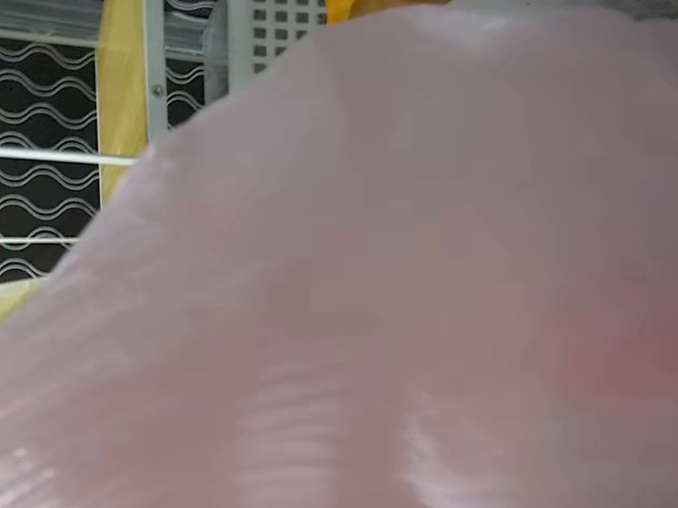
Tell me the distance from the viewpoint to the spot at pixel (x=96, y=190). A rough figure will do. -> Roughly 0.75 m
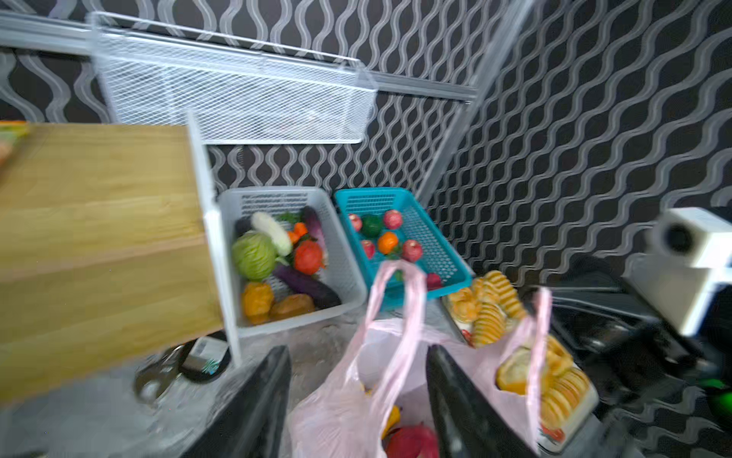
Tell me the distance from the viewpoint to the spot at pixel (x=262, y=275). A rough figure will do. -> Roughly 0.53 m
